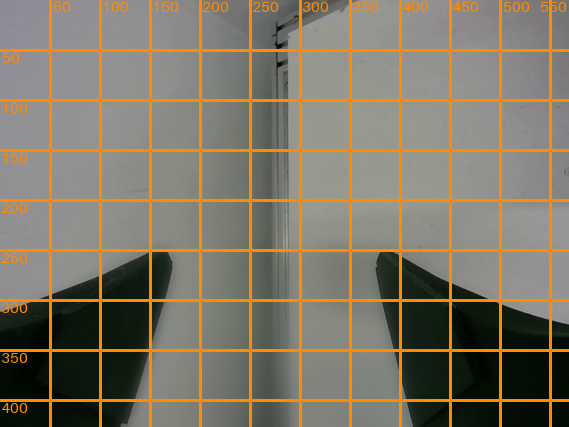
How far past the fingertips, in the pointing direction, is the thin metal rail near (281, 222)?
23.1 cm.
